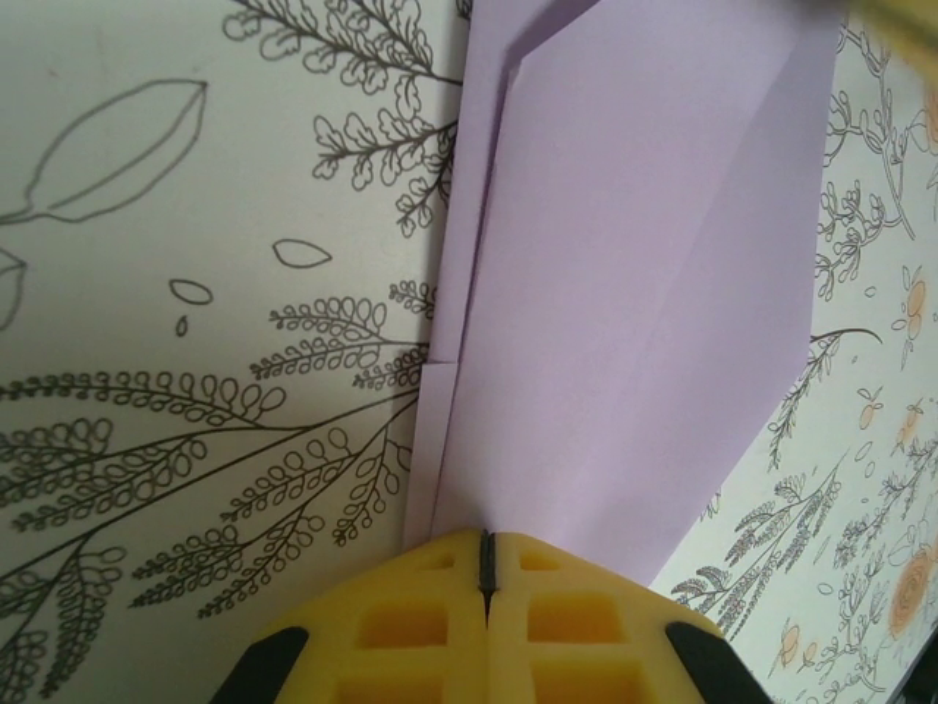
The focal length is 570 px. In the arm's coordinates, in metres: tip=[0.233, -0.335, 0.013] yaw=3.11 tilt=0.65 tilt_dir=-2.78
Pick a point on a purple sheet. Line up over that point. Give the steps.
Purple sheet: pixel (630, 294)
Where the gripper would land: (478, 556)
Offset right in the image ≈ 0.031 m
Offset up in the image ≈ 0.042 m
Image right, in the arm's axes = (cos(yaw), sin(yaw)) = (cos(3.11), sin(3.11)) = (-1.000, 0.032)
Image up, in the arm's axes = (-sin(yaw), cos(yaw)) = (-0.032, -1.000)
Move = offset right · image right + offset up · image up = 0.031 · (-1.000, 0.032) + 0.042 · (-0.032, -1.000) = (-0.032, -0.041) m
Goal = tip + move = (0.233, -0.335) + (-0.032, -0.041) = (0.201, -0.376) m
Length of the move = √((-0.032)² + (-0.041)²) = 0.052 m
Lined up before moving (within 0.02 m)? 0.052 ≥ 0.02, so no
